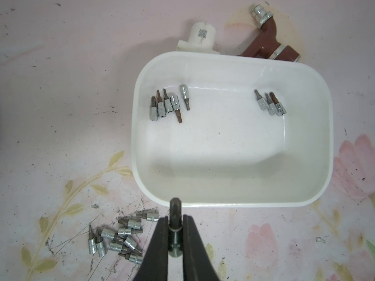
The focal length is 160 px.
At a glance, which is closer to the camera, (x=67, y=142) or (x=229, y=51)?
(x=67, y=142)

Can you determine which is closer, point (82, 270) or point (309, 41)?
point (82, 270)

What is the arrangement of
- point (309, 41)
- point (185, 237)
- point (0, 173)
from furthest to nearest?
point (309, 41) > point (0, 173) > point (185, 237)

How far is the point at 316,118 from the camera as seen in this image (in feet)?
0.738

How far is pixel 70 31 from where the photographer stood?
0.710 ft

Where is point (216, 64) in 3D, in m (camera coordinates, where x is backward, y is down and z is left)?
(-0.197, -0.088, -0.035)

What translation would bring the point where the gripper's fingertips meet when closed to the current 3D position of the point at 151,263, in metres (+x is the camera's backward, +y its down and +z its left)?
(0.034, -0.003, 0.006)

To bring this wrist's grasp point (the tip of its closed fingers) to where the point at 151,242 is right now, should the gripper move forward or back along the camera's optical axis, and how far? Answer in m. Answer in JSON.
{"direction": "back", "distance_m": 0.022}

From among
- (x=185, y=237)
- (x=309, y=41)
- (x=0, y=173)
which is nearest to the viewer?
(x=185, y=237)

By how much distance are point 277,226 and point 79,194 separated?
0.309m

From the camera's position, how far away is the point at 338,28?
11.70 inches

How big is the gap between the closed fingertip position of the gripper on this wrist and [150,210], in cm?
15.3

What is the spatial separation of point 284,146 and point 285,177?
0.046 m

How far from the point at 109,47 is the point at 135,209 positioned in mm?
230

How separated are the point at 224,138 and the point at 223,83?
0.255ft

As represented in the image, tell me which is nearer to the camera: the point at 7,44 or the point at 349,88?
the point at 7,44

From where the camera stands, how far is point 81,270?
0.214m

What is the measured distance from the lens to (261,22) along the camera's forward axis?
251 millimetres

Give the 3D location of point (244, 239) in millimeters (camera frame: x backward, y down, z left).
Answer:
(-259, 145, -89)

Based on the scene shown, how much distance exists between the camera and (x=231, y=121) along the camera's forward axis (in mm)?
254

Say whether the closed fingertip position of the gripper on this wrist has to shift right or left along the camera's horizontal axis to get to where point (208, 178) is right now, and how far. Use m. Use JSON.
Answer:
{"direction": "right", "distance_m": 0.039}

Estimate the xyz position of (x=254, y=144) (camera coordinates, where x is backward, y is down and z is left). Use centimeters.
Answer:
(-26.0, 0.5, -10.5)

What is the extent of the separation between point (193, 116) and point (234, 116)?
0.066 m

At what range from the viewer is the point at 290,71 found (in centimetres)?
21.2

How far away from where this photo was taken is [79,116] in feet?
0.712

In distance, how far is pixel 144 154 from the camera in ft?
0.717

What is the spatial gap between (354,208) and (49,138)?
497 mm
